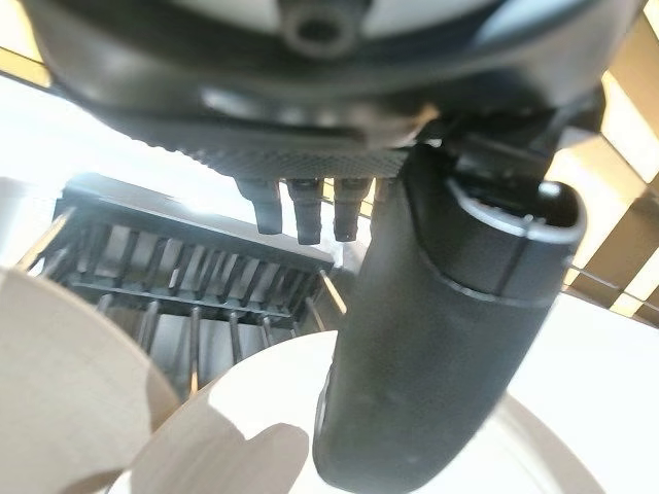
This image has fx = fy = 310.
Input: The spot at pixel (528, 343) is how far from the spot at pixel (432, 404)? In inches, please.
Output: 0.9
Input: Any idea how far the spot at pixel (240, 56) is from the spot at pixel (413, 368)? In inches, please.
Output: 2.5
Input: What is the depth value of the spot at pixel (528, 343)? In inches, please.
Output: 2.5
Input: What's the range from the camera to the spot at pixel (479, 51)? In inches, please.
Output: 1.7
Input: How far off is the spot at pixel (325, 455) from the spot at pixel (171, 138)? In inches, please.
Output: 3.6
